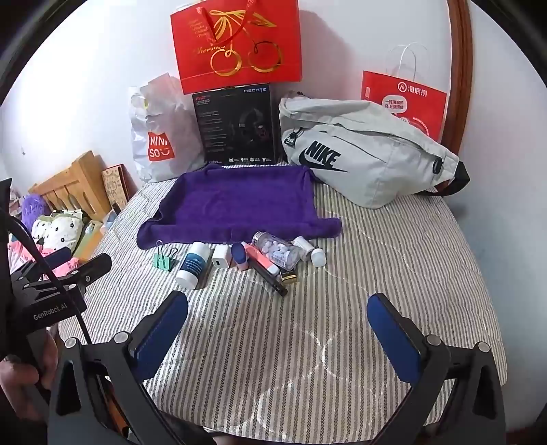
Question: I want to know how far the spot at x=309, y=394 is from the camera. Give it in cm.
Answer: About 19.6 centimeters.

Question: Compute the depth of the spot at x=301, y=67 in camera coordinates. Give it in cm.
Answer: About 37.3 centimeters from the camera.

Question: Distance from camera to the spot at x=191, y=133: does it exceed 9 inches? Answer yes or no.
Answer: Yes

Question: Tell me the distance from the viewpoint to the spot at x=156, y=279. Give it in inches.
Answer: Estimated at 12.8 inches.

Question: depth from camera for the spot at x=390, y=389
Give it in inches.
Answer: Close to 7.2 inches.

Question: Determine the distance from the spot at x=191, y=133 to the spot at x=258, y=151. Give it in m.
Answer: It comes to 0.200 meters.

